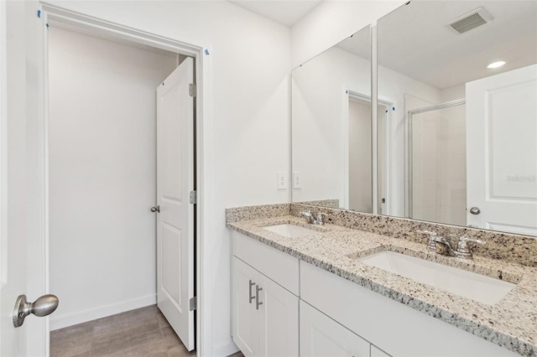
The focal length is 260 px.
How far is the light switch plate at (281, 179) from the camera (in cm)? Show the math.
Endpoints: (282, 171), (282, 189)
Actual size ≈ 13.8 cm
Size in the image = 189 − 171 = 18 px
Distance = focal length × actual size / size in the image = 260 × 13.8 / 18 = 199.3 cm
